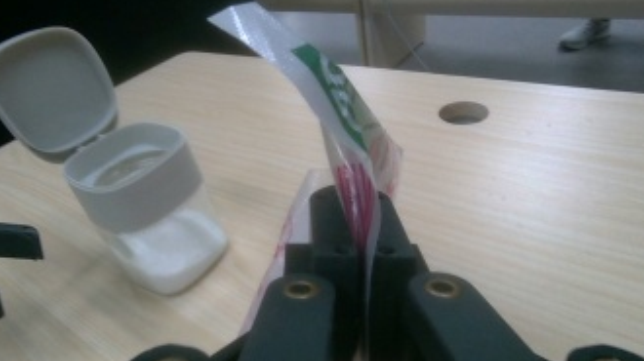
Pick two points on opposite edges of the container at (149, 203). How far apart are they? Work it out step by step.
Physical span ≈ 19.4 cm
Edge pixels: (18, 37), (208, 267)
Span in the image = √((208 − 18)² + (267 − 37)²) = 298 px
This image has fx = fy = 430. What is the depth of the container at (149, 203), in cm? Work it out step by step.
Distance = focal length × physical span / span in the image = 430 × 19.4 / 298 = 28.0 cm
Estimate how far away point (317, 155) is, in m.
0.429
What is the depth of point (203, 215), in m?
0.308
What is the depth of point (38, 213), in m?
0.439
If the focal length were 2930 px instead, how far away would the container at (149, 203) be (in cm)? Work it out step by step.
Distance = focal length × physical span / span in the image = 2930 × 19.4 / 298 = 190.7 cm
